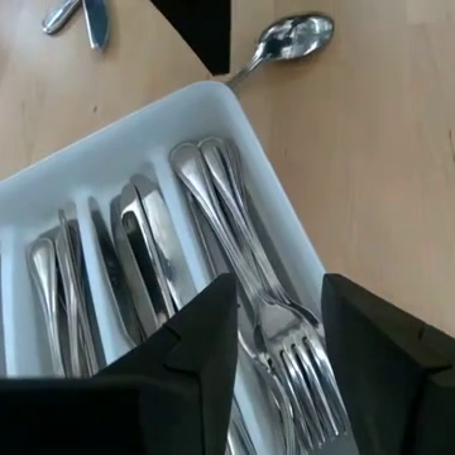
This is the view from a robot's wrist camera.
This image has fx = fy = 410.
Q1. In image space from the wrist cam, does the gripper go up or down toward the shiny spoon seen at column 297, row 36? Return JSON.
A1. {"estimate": "up"}

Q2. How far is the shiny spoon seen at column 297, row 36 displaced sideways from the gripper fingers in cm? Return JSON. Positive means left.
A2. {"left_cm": -2.8}

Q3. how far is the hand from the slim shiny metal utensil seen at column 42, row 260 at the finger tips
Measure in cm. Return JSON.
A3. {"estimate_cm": 22.2}

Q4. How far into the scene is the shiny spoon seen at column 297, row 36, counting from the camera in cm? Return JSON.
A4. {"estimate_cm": 29.4}

